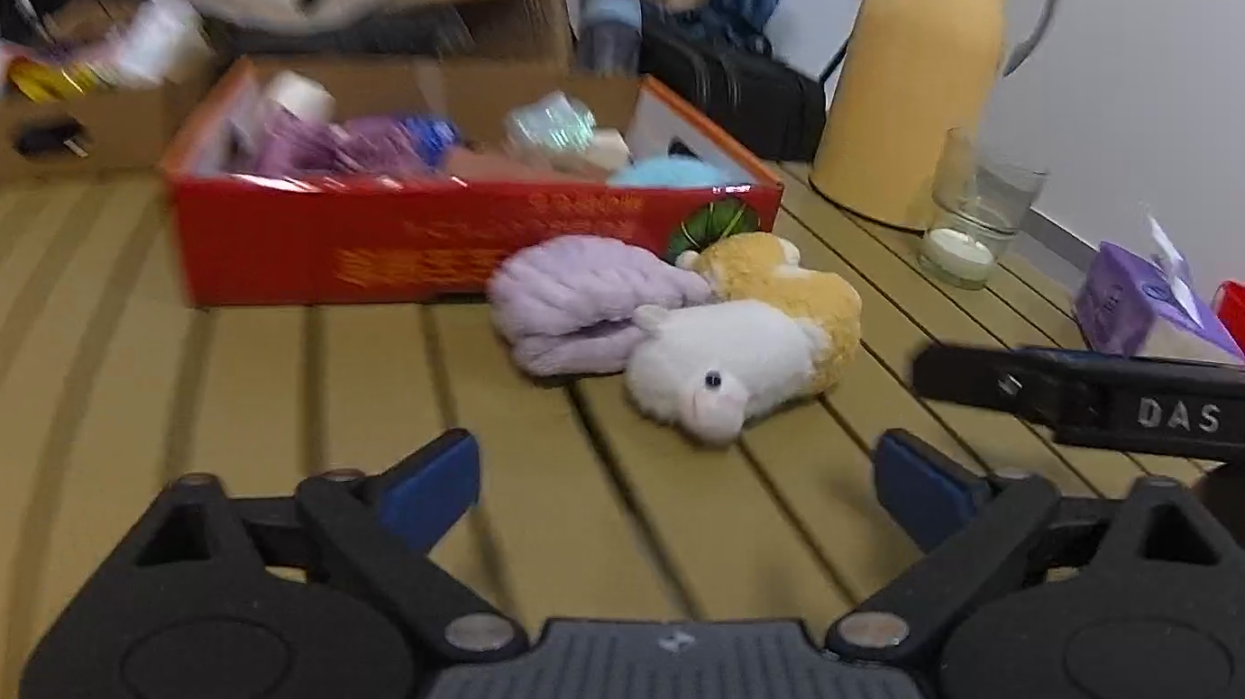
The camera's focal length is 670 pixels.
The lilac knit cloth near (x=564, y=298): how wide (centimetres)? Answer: roughly 6.6 centimetres
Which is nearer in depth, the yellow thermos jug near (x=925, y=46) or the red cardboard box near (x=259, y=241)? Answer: the red cardboard box
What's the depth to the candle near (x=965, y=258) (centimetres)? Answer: roughly 48.3 centimetres
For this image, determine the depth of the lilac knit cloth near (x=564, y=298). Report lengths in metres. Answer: roughly 0.288 metres
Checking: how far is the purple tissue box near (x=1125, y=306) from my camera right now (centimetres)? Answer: roughly 40.2 centimetres
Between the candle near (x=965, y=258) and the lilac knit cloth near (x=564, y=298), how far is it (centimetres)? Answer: roughly 33.2 centimetres
